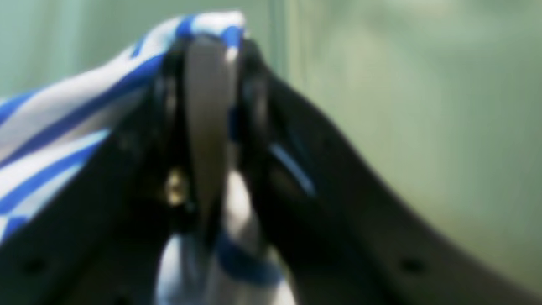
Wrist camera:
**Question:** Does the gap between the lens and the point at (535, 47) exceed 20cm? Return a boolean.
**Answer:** True

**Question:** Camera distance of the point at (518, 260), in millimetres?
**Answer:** 206mm.

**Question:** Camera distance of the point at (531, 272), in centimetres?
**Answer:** 20.4cm.

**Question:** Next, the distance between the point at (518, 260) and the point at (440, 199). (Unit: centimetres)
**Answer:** 3.7cm.

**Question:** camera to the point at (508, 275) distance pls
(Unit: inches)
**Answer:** 8.1in.

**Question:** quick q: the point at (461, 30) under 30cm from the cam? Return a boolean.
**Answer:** True

